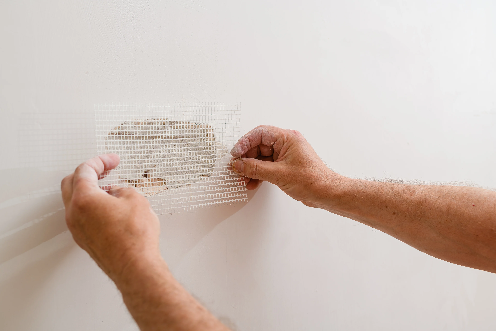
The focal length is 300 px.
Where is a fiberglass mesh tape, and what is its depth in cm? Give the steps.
Position in the image: (172, 153)
Opposite edges: (96, 131), (242, 178)
Size in the image = sqrt((242 - 96)**2 + (178 - 131)**2) = 153 px
Physical size ~ 18.5 cm
Distance = focal length * physical size / size in the image = 300 * 18.5 / 153 = 36.3 cm
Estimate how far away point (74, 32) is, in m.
0.33
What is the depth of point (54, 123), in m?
0.32
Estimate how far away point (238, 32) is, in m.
0.39
